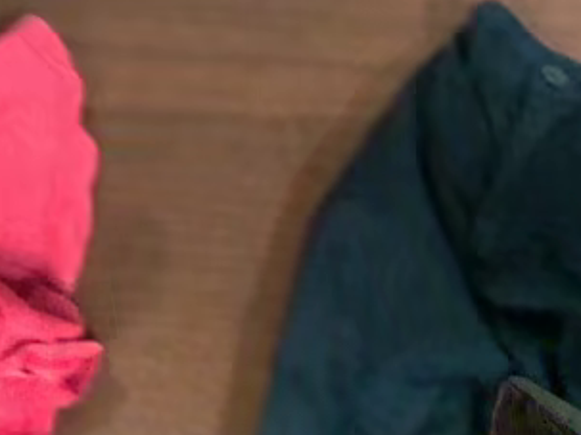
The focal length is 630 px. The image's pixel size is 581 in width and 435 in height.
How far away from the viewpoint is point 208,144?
439 millimetres

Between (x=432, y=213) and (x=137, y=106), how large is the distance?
0.219m

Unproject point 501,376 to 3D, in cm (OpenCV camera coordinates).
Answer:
(12.2, 9.3, 37.9)

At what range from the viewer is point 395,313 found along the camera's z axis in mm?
389

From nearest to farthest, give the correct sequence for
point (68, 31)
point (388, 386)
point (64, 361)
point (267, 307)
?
point (64, 361) < point (388, 386) < point (267, 307) < point (68, 31)

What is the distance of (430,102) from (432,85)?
1.5 cm

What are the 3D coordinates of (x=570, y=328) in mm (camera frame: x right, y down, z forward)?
(162, 64, 379)

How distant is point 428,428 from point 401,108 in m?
0.208

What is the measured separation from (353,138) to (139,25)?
0.598ft

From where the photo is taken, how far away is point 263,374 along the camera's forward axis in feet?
1.327

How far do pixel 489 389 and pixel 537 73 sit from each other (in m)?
0.213

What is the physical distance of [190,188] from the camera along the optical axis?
431 mm

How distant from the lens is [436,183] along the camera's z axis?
1.363 feet

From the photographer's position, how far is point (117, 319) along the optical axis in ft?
1.340

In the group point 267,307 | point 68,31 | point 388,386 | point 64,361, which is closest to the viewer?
point 64,361

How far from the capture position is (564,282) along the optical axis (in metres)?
0.382

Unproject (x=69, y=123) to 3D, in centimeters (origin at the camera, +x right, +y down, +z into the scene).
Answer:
(-15.4, -6.6, 42.1)

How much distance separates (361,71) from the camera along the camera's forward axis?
17.94 inches

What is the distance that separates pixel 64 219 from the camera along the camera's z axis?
0.406 m

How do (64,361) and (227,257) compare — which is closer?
(64,361)

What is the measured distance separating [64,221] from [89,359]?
0.308 ft

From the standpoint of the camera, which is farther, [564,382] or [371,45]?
[371,45]

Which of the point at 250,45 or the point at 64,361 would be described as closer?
the point at 64,361
